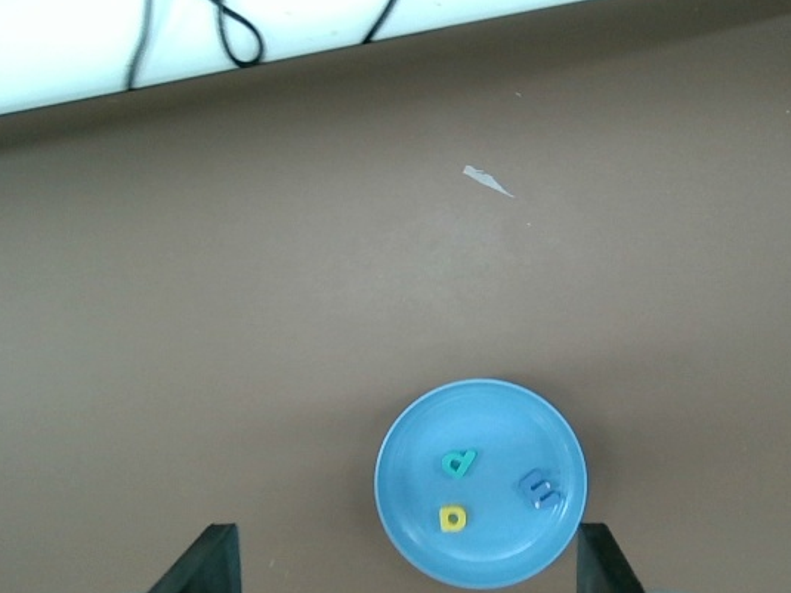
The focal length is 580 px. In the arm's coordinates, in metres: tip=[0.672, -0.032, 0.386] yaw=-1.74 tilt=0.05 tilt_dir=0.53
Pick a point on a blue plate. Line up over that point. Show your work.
Blue plate: at (479, 484)
Going straight down, the gripper lands at: (451, 365)
Gap right in the image ≈ 0.026 m
Gap up in the image ≈ -0.114 m
Image right, in the arm's axes = (cos(yaw), sin(yaw)) = (cos(-1.74), sin(-1.74)) = (-0.168, -0.986)
Image up, in the arm's axes = (-sin(yaw), cos(yaw)) = (0.986, -0.168)
Move = gap right × image right + gap up × image up = 0.026 × (-0.168, -0.986) + (-0.114) × (0.986, -0.168) = (-0.117, -0.006) m
Goal = tip + move = (0.672, -0.032) + (-0.117, -0.006) = (0.555, -0.038) m
Distance to move = √((-0.117)² + (-0.006)²) = 0.117 m
Lined up already (within 0.02 m)? 0.117 ≥ 0.02, so no
